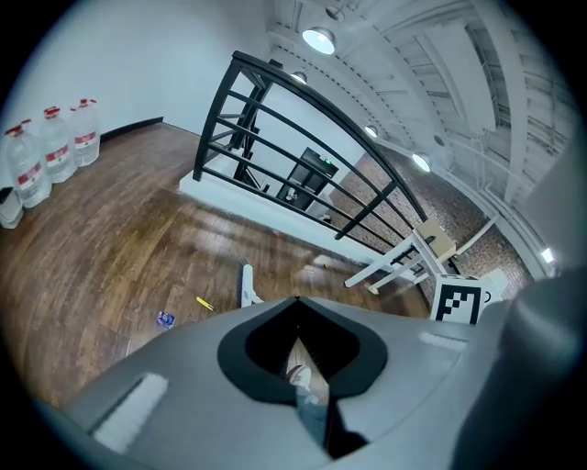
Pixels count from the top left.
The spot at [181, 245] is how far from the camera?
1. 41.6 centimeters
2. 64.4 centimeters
2

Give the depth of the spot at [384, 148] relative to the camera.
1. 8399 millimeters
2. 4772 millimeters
2

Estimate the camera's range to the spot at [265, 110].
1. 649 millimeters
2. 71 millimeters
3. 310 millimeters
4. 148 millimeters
1

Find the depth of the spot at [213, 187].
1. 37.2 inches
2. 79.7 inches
1

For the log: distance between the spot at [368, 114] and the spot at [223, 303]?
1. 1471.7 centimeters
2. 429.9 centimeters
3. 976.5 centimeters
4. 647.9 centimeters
4

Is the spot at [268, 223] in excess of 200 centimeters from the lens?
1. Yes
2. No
2

